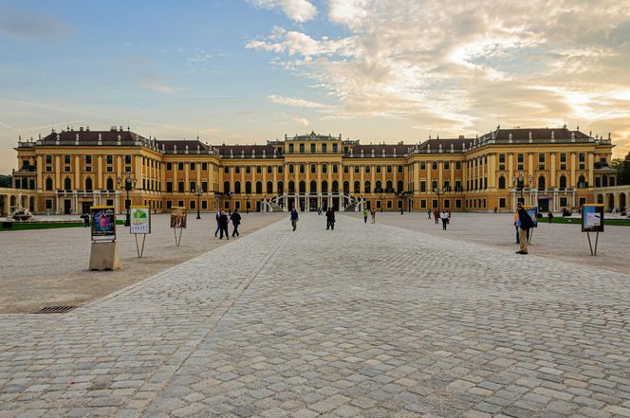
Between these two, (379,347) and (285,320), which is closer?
(379,347)

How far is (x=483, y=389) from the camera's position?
14.2 feet

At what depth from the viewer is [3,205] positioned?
67.9 metres

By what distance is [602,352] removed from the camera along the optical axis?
5.35 meters

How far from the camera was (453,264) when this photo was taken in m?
13.0

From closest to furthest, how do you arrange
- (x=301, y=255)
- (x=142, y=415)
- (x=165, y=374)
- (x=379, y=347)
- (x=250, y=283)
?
(x=142, y=415) → (x=165, y=374) → (x=379, y=347) → (x=250, y=283) → (x=301, y=255)

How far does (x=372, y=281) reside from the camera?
408 inches

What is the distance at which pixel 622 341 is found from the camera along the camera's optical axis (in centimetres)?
575

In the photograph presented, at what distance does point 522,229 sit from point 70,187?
79657 millimetres

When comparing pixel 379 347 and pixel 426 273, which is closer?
pixel 379 347

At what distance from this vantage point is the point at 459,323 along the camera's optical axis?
6625 millimetres

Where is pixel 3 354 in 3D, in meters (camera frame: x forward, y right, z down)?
(5.38, -3.50, 1.63)

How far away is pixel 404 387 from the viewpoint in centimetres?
434

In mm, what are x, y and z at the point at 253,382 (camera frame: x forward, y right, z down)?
(4477, -571, 1621)

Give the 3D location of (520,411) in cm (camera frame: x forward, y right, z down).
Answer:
(387, 166, 164)

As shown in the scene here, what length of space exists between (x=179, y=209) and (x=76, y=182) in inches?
2686

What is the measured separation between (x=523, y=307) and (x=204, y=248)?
1336 cm

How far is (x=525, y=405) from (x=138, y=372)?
11.7 feet

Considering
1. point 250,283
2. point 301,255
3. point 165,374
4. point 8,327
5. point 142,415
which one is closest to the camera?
point 142,415

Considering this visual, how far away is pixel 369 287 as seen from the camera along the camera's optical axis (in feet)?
31.3

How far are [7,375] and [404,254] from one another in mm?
12517

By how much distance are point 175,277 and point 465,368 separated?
26.1 ft

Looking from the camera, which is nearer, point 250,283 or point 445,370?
point 445,370
